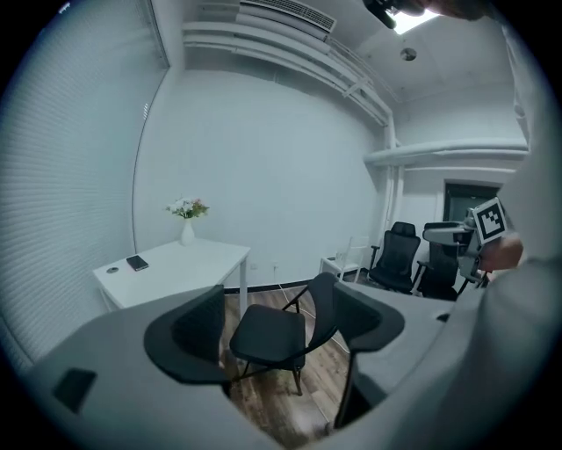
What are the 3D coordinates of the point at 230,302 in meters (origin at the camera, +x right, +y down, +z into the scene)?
(-0.562, 0.895, 1.309)

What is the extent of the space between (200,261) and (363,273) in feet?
8.89

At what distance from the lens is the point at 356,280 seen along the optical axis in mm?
1630

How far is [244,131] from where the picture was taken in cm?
121.8

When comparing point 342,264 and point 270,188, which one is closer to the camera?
point 270,188

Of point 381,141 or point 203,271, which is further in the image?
point 381,141

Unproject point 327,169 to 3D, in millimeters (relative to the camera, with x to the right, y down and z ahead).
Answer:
(620, -723, 1640)

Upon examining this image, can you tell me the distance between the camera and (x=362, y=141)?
1812 millimetres

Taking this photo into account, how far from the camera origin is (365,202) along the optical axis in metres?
2.02

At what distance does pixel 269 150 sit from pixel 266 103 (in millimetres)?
616

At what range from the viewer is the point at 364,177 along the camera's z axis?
193.8cm

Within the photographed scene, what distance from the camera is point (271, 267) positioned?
1.59m

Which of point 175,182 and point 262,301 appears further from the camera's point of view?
point 262,301

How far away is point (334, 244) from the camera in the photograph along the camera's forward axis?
1.89 m

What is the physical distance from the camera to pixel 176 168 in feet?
3.43

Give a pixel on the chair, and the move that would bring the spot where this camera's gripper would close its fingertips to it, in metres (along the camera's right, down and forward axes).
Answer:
[275,333], offset (-0.038, 0.582, 0.523)

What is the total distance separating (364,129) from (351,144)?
0.57 m

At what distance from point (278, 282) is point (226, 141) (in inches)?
69.57
